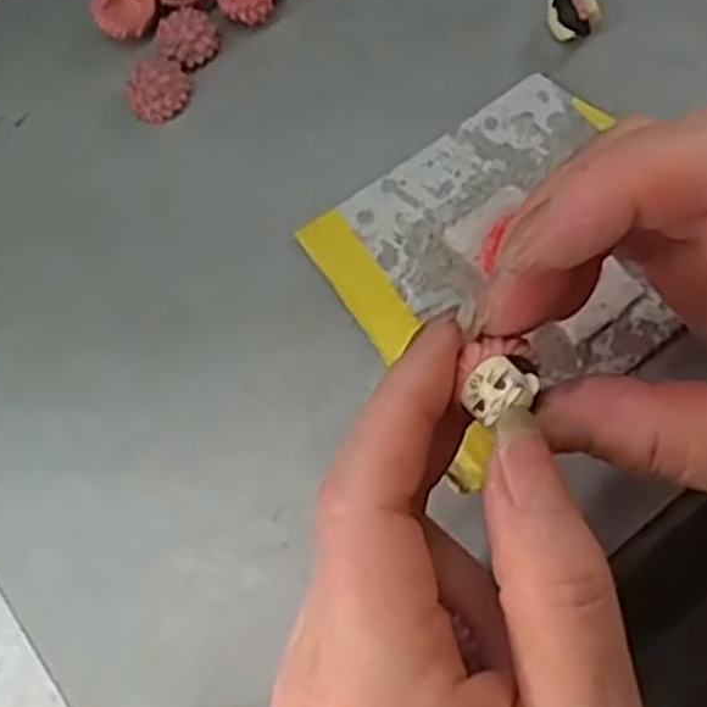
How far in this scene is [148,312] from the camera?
10.31 inches

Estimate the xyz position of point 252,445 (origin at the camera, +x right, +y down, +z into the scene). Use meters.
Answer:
(-0.028, 0.025, 0.249)

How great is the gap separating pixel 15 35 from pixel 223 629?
0.672 feet

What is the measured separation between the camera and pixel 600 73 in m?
0.274

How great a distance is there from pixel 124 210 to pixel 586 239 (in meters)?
0.162

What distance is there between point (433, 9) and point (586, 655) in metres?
0.206

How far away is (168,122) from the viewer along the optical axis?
0.282 metres

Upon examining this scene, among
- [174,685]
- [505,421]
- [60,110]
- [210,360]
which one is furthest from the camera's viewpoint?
[60,110]

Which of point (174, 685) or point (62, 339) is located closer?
point (174, 685)

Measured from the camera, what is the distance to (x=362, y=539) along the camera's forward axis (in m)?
0.166

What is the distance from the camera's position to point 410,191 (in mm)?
265

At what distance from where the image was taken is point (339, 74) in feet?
0.913

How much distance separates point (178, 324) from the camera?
0.260m

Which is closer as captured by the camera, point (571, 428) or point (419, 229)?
point (571, 428)

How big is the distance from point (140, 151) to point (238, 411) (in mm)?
90

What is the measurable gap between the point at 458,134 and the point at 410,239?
3.8 centimetres

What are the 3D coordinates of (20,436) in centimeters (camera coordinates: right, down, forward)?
(-9.4, 2.3, 25.7)

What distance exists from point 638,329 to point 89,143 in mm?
176

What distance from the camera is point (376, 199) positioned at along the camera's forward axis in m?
0.265

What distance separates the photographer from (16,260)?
271mm

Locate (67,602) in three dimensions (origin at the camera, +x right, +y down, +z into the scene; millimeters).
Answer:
(-75, 66, 242)

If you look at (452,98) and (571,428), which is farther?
(452,98)

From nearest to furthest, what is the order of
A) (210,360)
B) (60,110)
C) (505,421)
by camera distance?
(505,421)
(210,360)
(60,110)
